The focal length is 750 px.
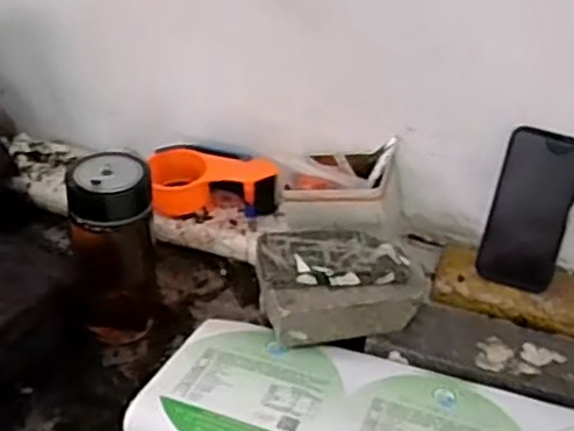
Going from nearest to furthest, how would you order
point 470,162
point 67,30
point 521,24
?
point 521,24 < point 470,162 < point 67,30

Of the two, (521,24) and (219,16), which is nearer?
(521,24)

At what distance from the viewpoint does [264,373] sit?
26.64 inches

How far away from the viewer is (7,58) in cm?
100.1

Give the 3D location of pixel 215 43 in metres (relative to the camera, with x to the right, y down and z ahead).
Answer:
(-0.081, -0.195, 0.846)

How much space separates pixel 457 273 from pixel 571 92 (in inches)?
8.82

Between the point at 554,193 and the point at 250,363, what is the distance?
0.356 meters

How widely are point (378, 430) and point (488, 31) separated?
41.1 centimetres

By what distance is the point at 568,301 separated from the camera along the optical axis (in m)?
0.781

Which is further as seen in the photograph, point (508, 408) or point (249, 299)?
point (249, 299)

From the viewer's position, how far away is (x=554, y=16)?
715 millimetres

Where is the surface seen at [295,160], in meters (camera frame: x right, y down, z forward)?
(0.009, -0.058, 0.801)

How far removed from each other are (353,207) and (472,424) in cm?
25.3

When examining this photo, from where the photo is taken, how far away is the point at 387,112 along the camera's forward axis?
0.830 m

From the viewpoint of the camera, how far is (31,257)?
2.439 ft

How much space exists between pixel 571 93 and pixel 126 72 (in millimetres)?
520

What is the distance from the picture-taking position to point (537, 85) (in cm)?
74.8

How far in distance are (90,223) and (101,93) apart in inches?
12.89

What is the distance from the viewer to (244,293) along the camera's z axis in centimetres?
82.3

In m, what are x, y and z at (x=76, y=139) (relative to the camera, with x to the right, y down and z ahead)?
(-0.281, -0.101, 1.013)

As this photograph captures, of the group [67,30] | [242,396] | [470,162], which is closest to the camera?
[242,396]

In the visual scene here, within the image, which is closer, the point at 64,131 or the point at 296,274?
the point at 296,274

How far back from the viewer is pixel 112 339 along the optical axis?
76.9 centimetres
